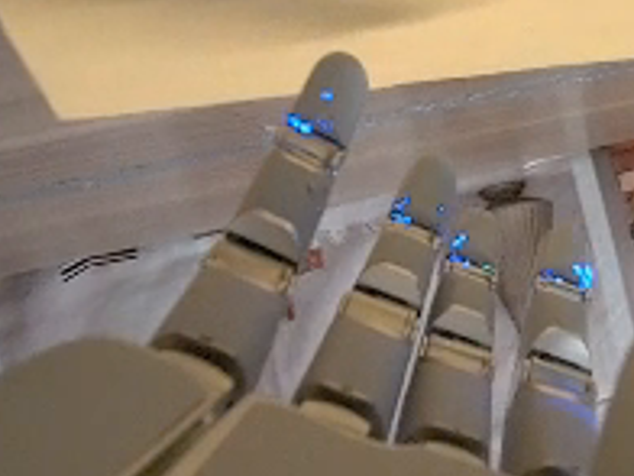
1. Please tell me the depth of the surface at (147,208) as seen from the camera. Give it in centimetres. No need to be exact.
45 centimetres
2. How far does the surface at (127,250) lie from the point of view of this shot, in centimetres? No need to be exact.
62 centimetres
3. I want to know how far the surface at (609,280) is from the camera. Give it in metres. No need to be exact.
0.55 metres
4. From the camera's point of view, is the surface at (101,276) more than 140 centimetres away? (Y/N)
N
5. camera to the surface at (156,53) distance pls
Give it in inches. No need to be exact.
8 inches
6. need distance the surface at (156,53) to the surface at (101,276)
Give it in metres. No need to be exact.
0.44 metres
